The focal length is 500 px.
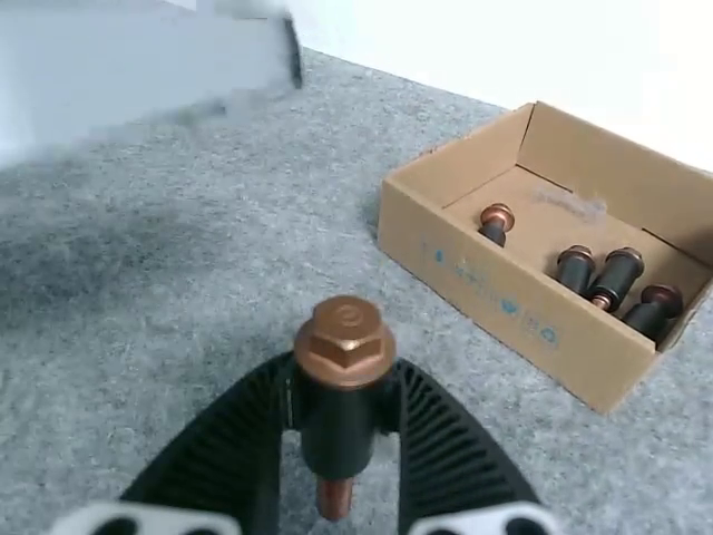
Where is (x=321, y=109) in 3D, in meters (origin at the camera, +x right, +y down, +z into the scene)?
(-0.042, -0.136, 0.434)

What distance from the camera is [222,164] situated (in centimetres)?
36.0

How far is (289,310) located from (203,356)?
4.7cm

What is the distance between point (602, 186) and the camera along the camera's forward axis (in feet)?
1.10

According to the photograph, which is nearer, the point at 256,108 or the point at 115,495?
the point at 115,495

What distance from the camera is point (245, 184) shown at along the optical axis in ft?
1.13

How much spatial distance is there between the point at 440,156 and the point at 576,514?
0.19 metres

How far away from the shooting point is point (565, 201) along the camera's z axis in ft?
1.13

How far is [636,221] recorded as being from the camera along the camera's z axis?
33.0 cm

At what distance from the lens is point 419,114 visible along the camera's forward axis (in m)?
0.44

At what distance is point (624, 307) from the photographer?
27.4 centimetres

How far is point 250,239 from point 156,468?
0.748 ft

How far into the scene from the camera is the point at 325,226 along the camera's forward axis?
1.030ft

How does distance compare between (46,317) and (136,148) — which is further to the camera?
(136,148)

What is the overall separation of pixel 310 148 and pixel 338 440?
11.94 inches

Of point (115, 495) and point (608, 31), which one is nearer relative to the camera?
point (115, 495)

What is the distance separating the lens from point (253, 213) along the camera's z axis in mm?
319

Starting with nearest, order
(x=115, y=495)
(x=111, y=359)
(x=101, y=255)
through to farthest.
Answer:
1. (x=115, y=495)
2. (x=111, y=359)
3. (x=101, y=255)

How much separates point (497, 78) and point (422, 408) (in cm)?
39.5

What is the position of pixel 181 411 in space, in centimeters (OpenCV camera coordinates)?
(-8.0, 6.1, 21.5)

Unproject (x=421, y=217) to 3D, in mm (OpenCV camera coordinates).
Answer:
(27, -26, 259)

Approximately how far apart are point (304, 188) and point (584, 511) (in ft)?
0.81

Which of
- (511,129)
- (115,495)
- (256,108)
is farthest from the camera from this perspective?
(256,108)
